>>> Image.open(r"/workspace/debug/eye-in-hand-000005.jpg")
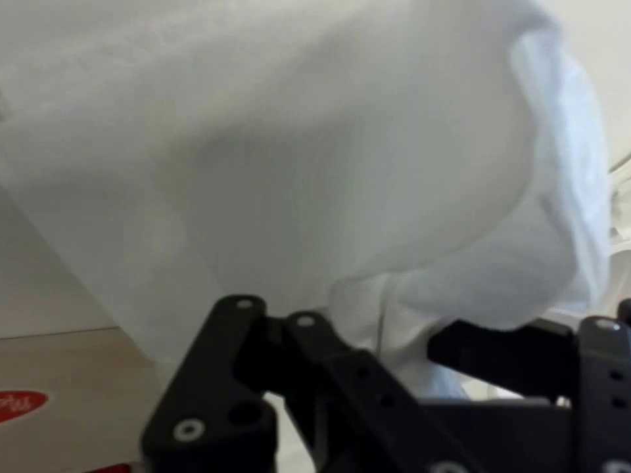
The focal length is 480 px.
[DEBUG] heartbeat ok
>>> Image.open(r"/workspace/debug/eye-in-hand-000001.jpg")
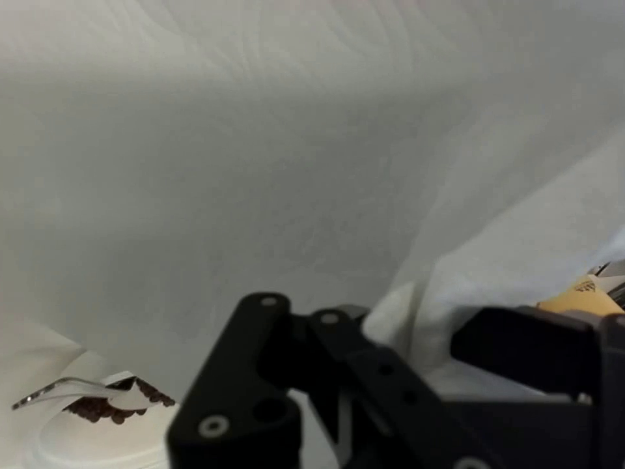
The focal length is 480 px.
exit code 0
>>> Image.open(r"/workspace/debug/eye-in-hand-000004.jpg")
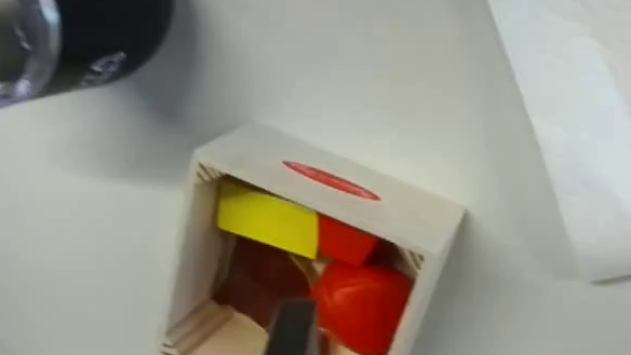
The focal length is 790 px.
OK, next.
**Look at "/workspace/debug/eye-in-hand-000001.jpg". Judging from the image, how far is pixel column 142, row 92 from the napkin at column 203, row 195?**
roughly 2.2 in

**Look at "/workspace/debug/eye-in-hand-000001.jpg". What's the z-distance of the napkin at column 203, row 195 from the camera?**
roughly 9.7 in

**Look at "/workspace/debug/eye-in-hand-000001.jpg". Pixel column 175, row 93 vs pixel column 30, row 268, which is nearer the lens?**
pixel column 175, row 93

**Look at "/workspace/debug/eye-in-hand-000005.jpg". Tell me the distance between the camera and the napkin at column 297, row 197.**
roughly 8.0 in

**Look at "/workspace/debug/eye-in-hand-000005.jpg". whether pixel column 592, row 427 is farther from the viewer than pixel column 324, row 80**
no

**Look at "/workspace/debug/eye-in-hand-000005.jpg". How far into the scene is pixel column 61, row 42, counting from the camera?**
roughly 5.7 in

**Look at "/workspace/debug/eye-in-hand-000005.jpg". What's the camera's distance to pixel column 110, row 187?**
roughly 6.9 in

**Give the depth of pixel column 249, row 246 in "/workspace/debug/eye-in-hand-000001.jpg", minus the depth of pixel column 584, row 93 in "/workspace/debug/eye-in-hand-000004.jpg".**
-4.6 in

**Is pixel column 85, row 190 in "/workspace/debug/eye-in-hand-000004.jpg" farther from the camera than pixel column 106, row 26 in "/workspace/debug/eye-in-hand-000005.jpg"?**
yes

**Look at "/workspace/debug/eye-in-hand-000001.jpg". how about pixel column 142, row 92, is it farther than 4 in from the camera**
yes

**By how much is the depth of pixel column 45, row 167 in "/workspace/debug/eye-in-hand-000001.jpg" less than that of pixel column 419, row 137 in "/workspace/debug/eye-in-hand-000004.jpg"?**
6.8 in

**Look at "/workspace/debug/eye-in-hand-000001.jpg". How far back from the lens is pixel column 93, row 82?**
roughly 8.7 in

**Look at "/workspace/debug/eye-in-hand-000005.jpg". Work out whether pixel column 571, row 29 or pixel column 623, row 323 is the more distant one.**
pixel column 571, row 29

